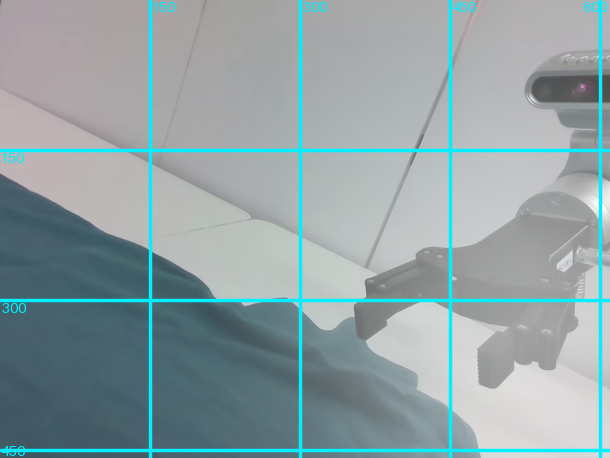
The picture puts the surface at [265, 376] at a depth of four hundred fifty-nine millimetres.
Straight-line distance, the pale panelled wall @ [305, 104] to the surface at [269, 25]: one hundred twenty-nine millimetres.
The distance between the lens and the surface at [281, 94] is eight hundred seventy-three millimetres.
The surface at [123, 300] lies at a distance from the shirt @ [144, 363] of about eighty-nine millimetres.
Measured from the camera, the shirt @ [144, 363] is four hundred eighteen millimetres away.
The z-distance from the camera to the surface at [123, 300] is four hundred ninety-one millimetres.
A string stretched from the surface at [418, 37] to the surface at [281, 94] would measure two hundred fourteen millimetres.
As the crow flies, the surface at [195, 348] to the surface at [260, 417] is eighty-four millimetres.
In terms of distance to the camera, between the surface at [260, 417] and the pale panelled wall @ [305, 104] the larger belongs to the pale panelled wall @ [305, 104].
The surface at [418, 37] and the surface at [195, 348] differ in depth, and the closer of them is the surface at [195, 348].
